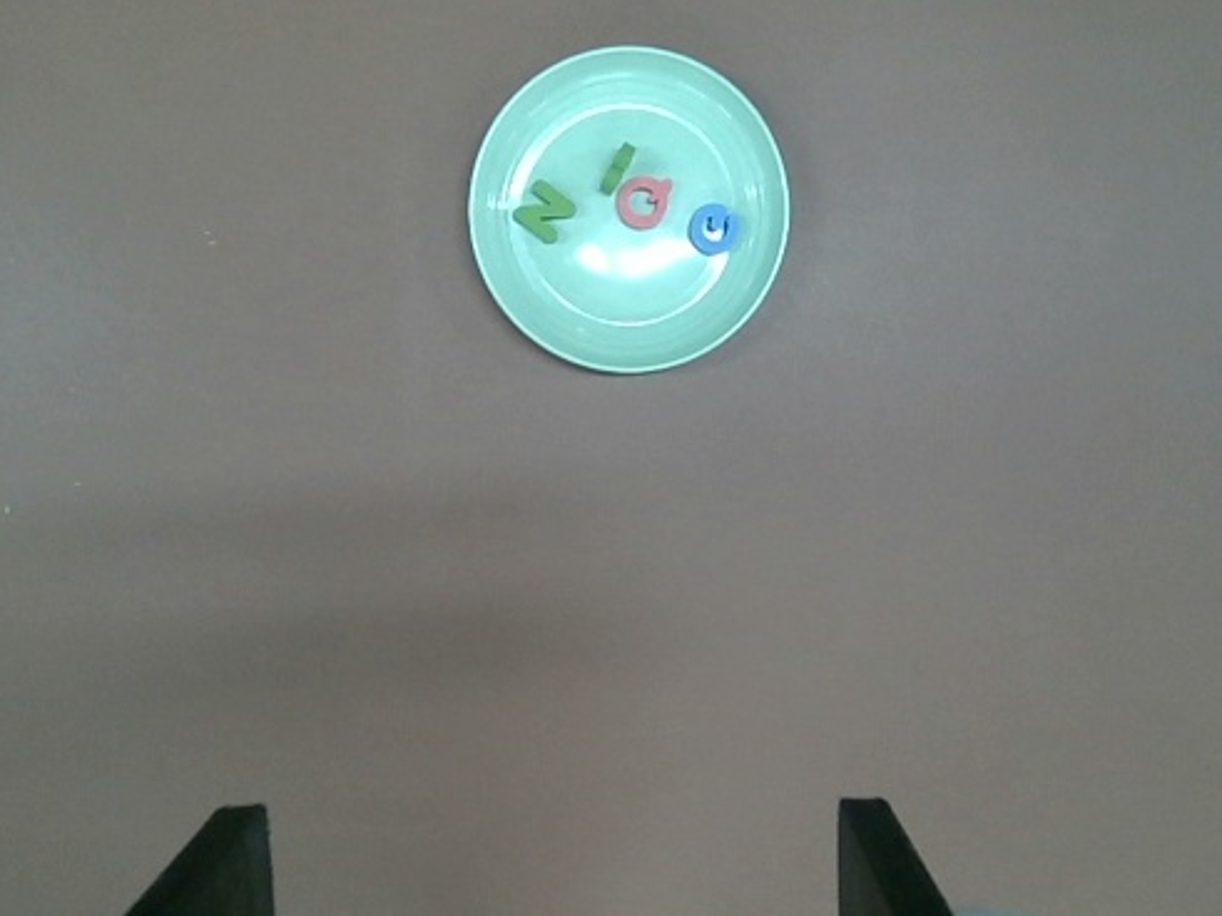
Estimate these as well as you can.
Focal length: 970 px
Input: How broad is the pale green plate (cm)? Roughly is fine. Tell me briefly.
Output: 20 centimetres or so.
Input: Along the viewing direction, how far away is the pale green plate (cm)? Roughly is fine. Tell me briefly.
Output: Around 62 centimetres.
